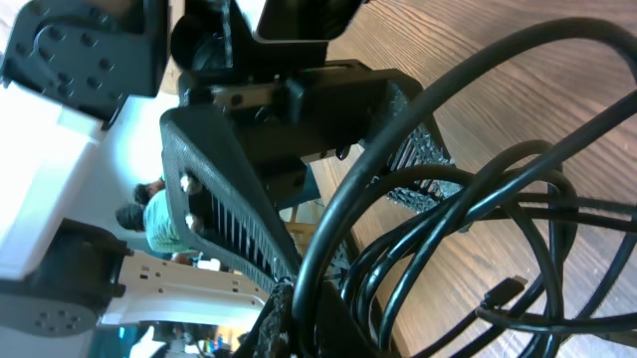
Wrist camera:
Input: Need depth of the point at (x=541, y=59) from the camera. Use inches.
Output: 11 inches.
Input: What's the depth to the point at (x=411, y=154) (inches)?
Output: 6 inches.
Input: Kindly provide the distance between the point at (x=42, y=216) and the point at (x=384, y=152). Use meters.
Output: 0.28 meters.
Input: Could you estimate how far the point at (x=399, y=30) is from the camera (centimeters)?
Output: 50 centimeters.
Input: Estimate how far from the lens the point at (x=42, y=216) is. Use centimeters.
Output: 24 centimeters.
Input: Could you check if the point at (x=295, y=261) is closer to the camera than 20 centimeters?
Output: Yes.
